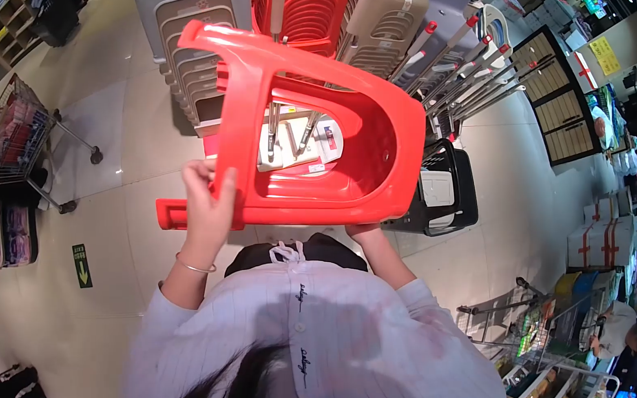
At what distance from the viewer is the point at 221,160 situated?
318 millimetres

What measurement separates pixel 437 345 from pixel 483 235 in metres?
1.95

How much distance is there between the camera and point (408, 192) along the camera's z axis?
18.24 inches

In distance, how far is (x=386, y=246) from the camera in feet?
1.64

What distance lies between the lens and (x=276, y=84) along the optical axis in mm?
601

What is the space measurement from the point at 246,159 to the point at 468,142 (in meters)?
2.01

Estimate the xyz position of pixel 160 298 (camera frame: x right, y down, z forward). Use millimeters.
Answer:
(-221, 141, 283)

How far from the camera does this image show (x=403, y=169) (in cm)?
44.9

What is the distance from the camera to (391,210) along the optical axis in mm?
478

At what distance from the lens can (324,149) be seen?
1.48m

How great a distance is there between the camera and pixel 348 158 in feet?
2.26

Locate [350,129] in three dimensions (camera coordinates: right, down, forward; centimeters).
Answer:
(8.8, -19.3, 68.0)

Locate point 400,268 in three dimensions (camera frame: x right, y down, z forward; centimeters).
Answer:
(16.2, 13.9, 47.0)

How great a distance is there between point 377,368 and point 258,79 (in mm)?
372

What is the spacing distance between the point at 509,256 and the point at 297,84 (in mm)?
2298

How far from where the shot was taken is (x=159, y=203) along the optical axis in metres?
0.32
